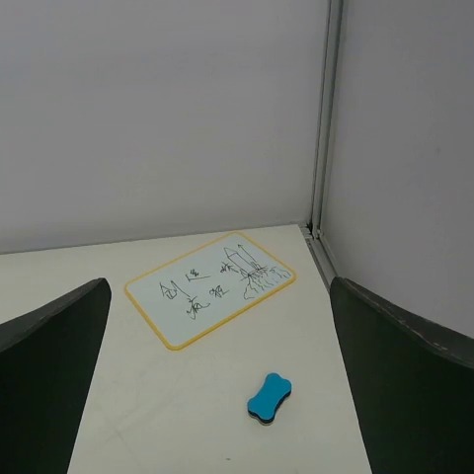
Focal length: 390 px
Q1. Does the end effector need a leftward or rightward shift to align with the blue eraser? Tell me briefly.
A1. Right!

Q2. How much reach is still needed along the approach axis to get level with the blue eraser? Tell me briefly.
A2. Close to 82 millimetres.

